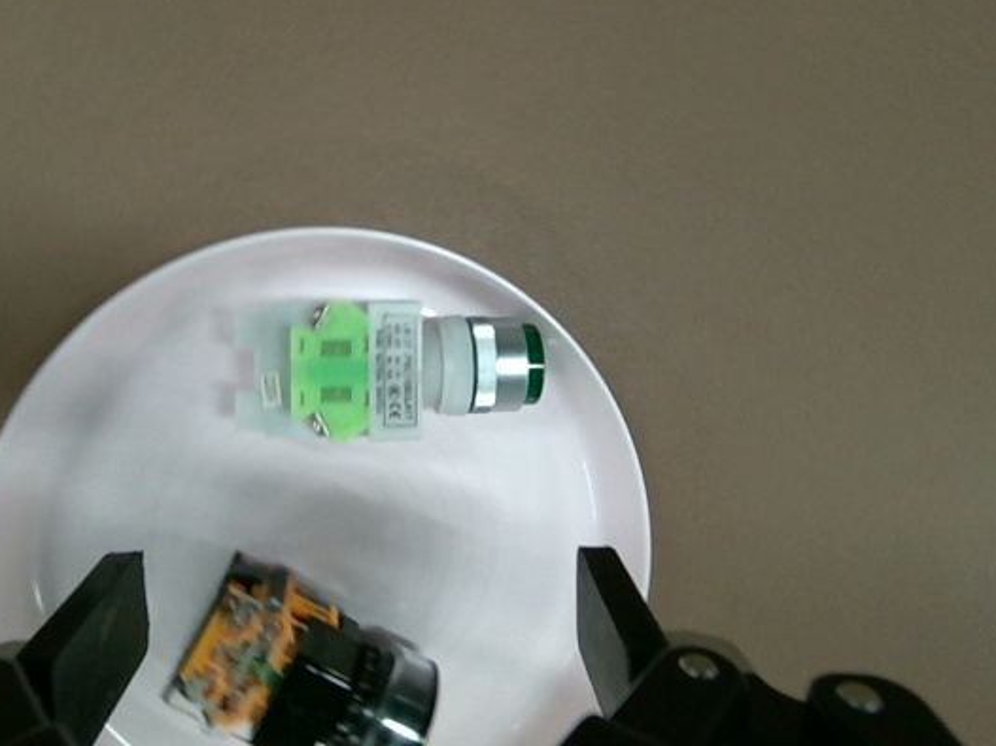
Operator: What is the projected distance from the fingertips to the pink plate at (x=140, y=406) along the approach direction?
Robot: 1.7 inches.
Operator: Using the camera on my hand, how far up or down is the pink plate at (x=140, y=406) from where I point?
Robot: Up by 0.9 inches.
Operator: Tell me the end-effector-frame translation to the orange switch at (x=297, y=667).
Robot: Left by 0.7 inches / down by 1.6 inches / forward by 0.9 inches.
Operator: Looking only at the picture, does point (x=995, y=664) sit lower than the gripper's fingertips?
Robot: Yes.
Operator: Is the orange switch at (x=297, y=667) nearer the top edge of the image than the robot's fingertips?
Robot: No.
